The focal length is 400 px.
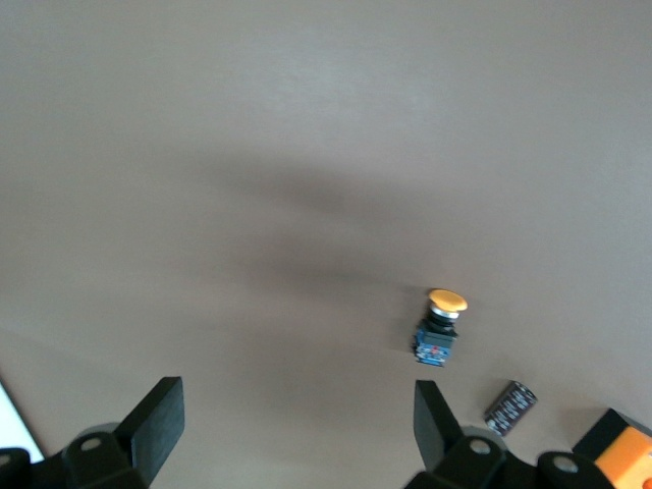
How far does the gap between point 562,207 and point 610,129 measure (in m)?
0.085

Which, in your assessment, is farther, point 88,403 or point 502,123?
point 88,403

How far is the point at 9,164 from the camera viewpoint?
15.69 inches

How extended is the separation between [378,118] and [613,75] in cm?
22.6

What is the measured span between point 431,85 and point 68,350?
1.632 ft

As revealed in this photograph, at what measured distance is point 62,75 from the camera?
1.228 feet

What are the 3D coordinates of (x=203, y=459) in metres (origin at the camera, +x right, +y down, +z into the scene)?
(-0.162, 0.276, 0.504)

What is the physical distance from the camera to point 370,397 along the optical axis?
47.5 centimetres

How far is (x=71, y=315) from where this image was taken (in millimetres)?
446

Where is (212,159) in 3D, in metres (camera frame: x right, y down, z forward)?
(-0.117, -0.087, 0.396)

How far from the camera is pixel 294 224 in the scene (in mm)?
415

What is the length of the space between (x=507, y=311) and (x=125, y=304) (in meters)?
0.431

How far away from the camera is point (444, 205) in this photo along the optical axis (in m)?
0.408

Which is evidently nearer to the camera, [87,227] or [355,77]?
[355,77]

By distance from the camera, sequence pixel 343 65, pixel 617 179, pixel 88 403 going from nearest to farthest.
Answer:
pixel 343 65, pixel 617 179, pixel 88 403

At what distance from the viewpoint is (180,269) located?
0.430 metres

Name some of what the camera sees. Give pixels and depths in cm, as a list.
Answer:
- orange-yellow button [440,326]: 42.3 cm
- small black cylinder [509,406]: 45.4 cm
- orange box [621,459]: 43.9 cm

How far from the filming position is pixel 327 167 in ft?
1.306
